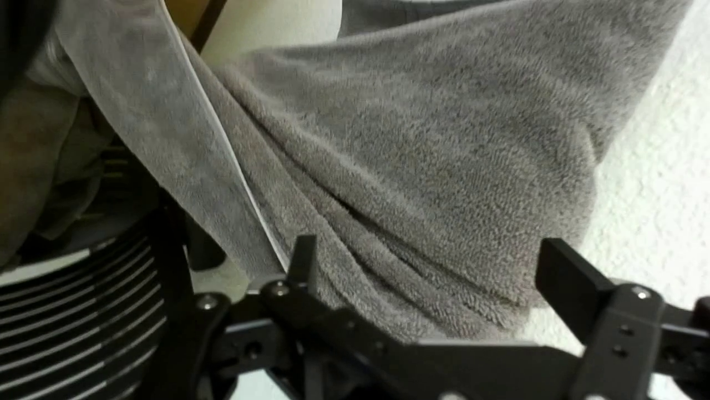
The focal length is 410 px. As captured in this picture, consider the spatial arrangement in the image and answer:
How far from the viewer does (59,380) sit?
1.598ft

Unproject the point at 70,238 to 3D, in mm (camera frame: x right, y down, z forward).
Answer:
(-507, 65, 724)

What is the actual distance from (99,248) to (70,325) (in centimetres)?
21.7

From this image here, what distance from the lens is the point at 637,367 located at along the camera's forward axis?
0.261ft

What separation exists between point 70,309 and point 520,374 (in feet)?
2.162

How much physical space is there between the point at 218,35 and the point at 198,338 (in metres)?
1.072

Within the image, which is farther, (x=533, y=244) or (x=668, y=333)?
(x=533, y=244)

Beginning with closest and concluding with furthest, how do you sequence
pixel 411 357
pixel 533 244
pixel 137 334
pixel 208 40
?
pixel 411 357 → pixel 533 244 → pixel 137 334 → pixel 208 40

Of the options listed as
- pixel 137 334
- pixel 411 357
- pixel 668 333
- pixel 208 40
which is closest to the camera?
pixel 411 357

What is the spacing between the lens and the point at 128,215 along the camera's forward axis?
2.400 ft

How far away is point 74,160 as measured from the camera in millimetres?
647

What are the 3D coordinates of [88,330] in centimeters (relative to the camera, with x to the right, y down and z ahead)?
(-35.4, 17.1, 54.0)

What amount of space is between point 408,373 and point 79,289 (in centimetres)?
67.7

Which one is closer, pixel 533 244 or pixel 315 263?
pixel 315 263

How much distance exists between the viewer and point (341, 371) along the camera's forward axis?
87mm

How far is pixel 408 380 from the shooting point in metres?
0.073

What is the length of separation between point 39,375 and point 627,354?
62.5cm

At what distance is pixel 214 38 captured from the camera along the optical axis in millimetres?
1033

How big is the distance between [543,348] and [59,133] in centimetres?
71.8

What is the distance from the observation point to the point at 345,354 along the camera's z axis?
0.084 m

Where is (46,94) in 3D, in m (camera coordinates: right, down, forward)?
(-0.434, -0.151, 0.572)

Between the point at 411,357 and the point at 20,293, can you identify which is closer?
the point at 411,357

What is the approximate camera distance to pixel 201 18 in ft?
3.715
